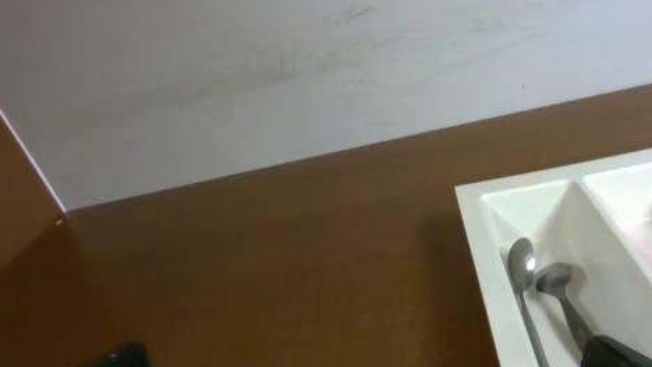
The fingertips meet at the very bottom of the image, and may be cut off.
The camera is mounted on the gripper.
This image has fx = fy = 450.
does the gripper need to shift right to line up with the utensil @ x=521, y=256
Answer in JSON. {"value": true}
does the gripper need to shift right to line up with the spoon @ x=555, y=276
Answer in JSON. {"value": true}
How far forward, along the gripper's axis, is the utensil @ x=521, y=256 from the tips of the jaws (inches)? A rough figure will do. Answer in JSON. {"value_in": 8}
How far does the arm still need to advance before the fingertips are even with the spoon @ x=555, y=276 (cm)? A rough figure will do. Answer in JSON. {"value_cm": 19}
